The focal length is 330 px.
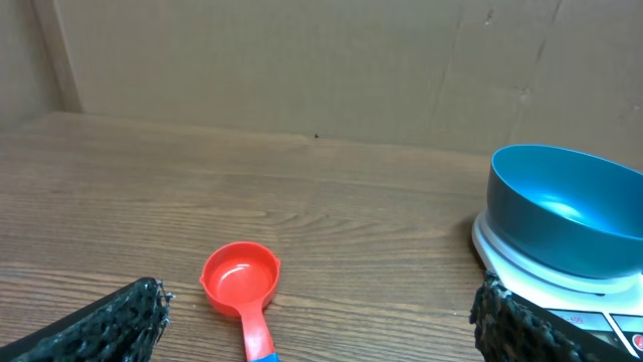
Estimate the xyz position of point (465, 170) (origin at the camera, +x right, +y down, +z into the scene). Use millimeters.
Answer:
(236, -19, 538)

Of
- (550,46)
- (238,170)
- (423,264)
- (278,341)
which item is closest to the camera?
(278,341)

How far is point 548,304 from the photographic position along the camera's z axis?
28.2 centimetres

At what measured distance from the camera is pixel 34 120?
57.6 cm

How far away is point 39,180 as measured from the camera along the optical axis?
418 mm

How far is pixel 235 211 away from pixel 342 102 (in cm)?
29.4

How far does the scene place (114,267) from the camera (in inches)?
12.04

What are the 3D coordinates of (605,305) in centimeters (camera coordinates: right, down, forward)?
(25.0, 10.9, 28.5)

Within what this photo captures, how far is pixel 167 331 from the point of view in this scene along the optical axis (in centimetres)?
25.6

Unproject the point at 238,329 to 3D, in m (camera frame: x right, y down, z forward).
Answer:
(-0.068, 0.119, 0.263)

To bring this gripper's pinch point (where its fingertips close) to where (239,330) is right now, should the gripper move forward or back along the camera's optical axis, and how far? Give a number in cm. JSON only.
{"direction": "forward", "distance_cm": 16.7}

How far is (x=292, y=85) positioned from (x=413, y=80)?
20.8 centimetres

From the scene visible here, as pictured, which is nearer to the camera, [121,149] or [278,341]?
[278,341]

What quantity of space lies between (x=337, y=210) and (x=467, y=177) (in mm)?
240

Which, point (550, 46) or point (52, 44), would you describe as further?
point (52, 44)

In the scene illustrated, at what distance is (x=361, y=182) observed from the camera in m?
0.48

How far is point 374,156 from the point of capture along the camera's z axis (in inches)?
21.95

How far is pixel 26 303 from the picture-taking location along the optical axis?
267mm

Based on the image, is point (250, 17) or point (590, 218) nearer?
point (590, 218)

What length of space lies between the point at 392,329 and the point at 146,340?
230 mm

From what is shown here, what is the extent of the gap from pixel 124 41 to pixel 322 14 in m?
0.34

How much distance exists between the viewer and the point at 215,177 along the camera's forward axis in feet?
1.50

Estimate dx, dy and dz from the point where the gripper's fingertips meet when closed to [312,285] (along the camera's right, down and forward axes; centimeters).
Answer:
(-0.8, 6.4, 21.3)

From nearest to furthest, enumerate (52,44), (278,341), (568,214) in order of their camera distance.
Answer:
(278,341) < (568,214) < (52,44)

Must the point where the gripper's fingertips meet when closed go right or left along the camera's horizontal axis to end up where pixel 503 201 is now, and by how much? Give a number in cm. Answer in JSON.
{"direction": "right", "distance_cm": 17.1}

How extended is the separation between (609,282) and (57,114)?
0.85 m

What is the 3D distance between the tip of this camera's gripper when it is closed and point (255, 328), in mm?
168
